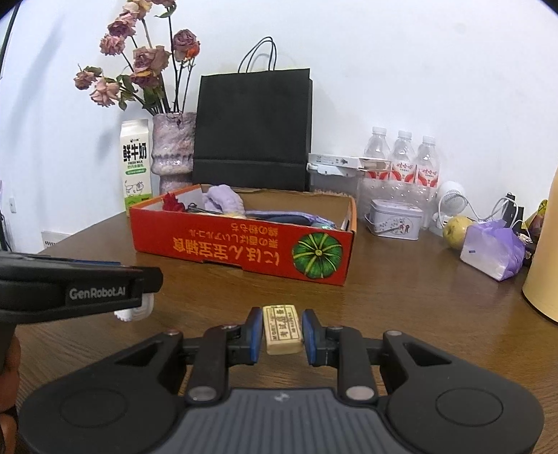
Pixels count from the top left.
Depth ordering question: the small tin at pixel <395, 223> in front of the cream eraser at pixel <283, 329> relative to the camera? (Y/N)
N

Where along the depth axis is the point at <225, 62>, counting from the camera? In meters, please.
0.592 meters

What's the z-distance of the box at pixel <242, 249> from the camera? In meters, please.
0.328 meters

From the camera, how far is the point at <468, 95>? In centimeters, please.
48.7 centimeters

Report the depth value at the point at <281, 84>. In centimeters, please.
48.4 centimeters

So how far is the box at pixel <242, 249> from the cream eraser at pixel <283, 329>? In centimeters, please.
20.5 centimeters

